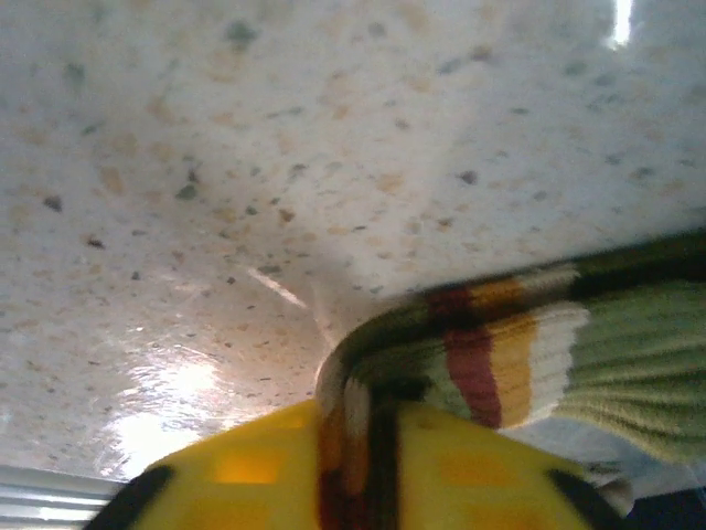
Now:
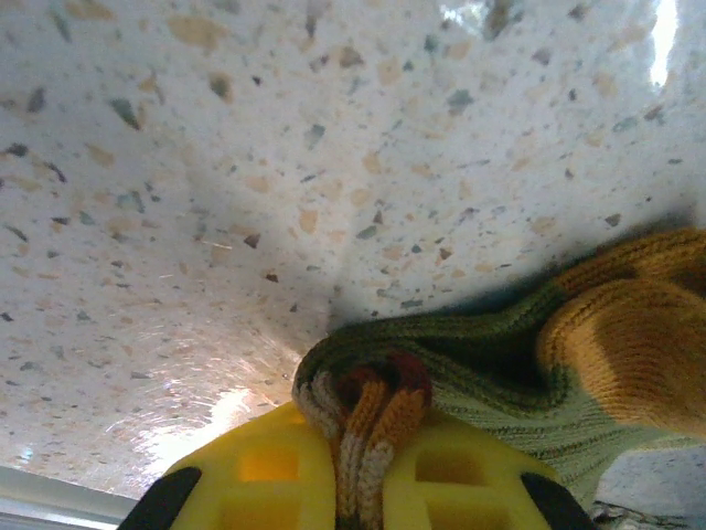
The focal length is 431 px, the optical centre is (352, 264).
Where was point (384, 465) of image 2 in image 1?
moved
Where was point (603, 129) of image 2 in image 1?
[428, 72]
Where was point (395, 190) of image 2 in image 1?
[201, 144]
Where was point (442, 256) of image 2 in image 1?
[285, 218]
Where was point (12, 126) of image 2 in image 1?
out of view
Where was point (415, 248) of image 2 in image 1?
[250, 210]
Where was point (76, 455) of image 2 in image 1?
out of view
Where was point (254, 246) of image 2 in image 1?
[58, 209]
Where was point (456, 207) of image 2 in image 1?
[281, 162]
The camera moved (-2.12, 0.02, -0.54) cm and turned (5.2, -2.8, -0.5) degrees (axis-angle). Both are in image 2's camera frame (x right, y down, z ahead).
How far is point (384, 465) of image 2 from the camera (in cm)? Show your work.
Same point in image 1: it moved, so can't triangulate
Estimated depth ≈ 6.4 cm
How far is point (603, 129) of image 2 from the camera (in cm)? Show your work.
Same point in image 1: (428, 72)
Lens distortion: small
With the camera's turn undone = (428, 72) rotated by (-5.2, 2.8, 0.5) degrees = (448, 116)
Shift in x = 448 − 603 = -155 px
Pixels from centre = 448 − 352 = 96 px
Depth = (focal length × move right − pixels from centre × move ahead) / shift = (431 × (-2.12) − 96 × (-0.54)) / (-155) = (-913.72 − (-51.84)) / (-155) = -861.88 / (-155) = 5.6 cm
